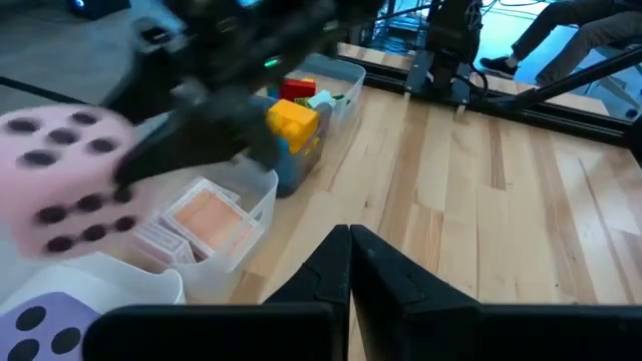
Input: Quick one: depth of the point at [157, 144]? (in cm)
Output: 20.4 cm
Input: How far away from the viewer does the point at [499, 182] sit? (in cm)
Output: 49.3 cm
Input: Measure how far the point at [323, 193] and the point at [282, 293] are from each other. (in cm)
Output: 38.7 cm
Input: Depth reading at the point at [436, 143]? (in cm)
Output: 55.1 cm
